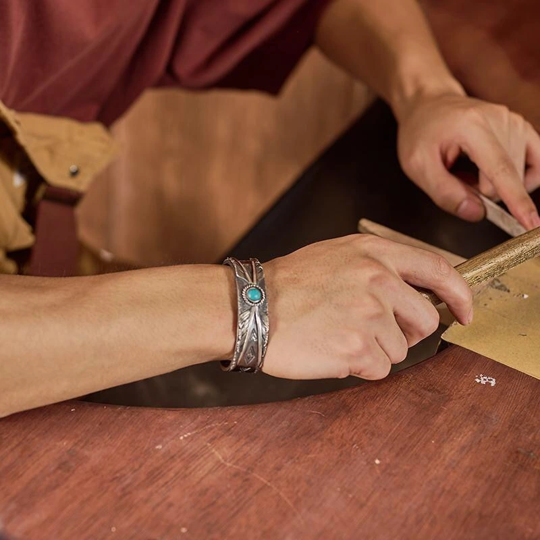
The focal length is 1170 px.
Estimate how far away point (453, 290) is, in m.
0.665
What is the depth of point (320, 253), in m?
0.679
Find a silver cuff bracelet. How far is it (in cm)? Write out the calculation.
Location: (250, 316)
Opposite edges: (248, 370), (251, 258)
Span in pixels = √((251 − 248)² + (370 − 258)²) = 112 px
True span ≈ 6.2 cm
Depth = focal length × true span ÷ span in pixels = 1170 × 6.2 ÷ 112 = 64.8 cm
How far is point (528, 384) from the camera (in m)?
0.665
